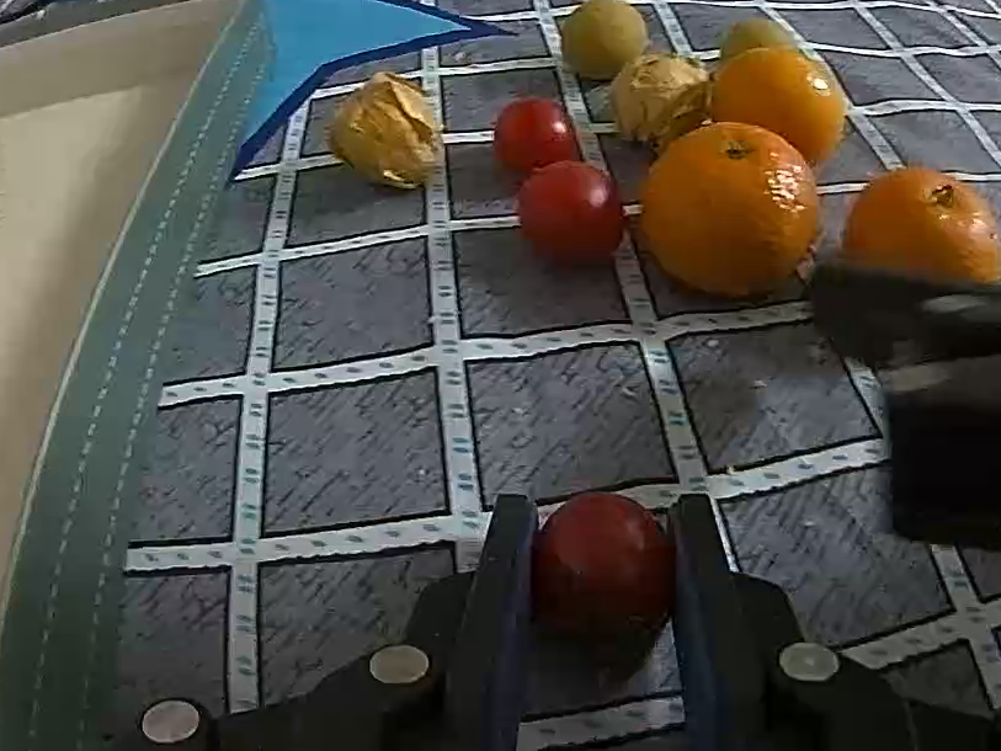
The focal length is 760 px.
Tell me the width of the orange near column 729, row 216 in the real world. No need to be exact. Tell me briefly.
Probably around 0.04 m.
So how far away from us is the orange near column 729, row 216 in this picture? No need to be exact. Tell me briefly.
Depth: 0.15 m.
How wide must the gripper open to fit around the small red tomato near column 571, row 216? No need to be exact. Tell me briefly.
Around 0.02 m across.
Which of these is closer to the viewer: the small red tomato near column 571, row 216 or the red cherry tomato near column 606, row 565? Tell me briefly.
The red cherry tomato is closer to the camera.
